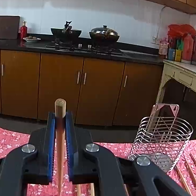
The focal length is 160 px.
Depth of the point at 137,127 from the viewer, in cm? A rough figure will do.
Roughly 180 centimeters.
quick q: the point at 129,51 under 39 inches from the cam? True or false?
False.
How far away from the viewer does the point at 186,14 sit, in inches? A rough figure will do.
Roughly 76 inches.
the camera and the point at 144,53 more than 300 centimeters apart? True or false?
False.
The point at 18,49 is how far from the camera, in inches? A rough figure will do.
Roughly 49 inches.
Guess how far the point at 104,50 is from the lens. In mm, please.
Roughly 1567 millimeters.
